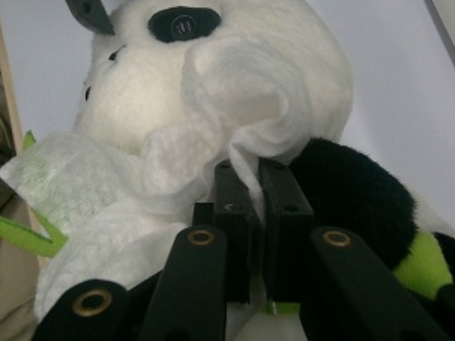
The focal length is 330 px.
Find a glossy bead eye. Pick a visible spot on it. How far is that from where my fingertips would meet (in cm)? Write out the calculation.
Where the fingertips would meet: pixel (241, 186), depth ≈ 11.2 cm
Glossy bead eye: pixel (179, 23), depth ≈ 13.8 cm
Forward = object depth - fingertip depth = 13.8 - 11.2 = 2.6 cm
Right of the fingertips ≈ -2.4 cm
Down from the fingertips ≈ -6.7 cm
Distance = sqrt(forward^2 + right^2 + down^2) = sqrt(2.6^2 + (-2.4)^2 + (-6.7)^2) = 7.6 cm
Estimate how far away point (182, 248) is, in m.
0.068
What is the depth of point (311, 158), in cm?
11.2
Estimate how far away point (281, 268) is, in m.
0.078
